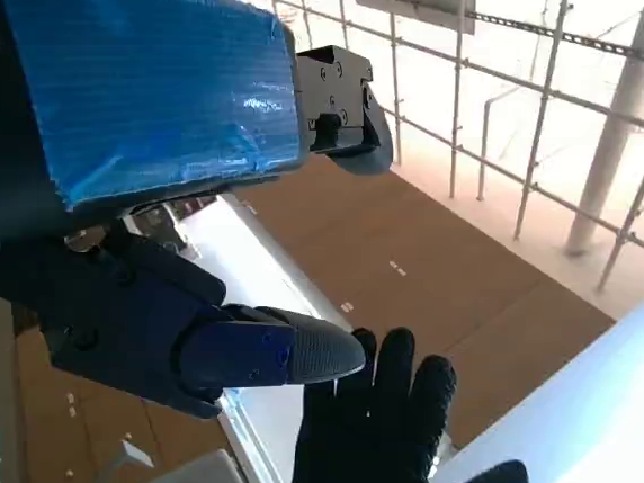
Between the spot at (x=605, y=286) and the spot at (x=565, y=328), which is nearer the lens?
The spot at (x=565, y=328)
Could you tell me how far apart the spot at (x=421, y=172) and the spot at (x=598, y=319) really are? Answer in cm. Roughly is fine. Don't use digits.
One hundred fifty-six centimetres
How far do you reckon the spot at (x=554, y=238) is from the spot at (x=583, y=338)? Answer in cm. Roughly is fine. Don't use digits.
Eighty-nine centimetres
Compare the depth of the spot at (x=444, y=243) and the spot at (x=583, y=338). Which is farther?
The spot at (x=444, y=243)
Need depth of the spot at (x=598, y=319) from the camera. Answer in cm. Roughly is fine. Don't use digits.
One hundred seventy-five centimetres
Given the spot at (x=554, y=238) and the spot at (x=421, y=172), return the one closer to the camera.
The spot at (x=554, y=238)
